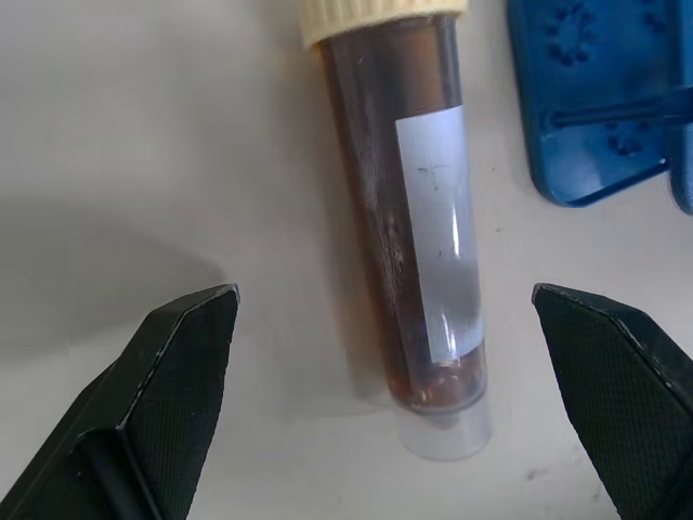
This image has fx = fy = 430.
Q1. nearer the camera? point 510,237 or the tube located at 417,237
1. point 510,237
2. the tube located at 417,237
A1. 2

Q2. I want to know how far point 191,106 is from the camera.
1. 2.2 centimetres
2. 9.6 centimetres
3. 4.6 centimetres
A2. 2

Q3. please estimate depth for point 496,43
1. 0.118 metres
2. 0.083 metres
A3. 1

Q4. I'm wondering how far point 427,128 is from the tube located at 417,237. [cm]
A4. 2.4 centimetres

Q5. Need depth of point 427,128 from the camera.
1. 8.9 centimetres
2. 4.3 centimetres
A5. 1

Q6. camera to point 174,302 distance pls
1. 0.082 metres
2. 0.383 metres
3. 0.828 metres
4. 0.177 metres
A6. 1

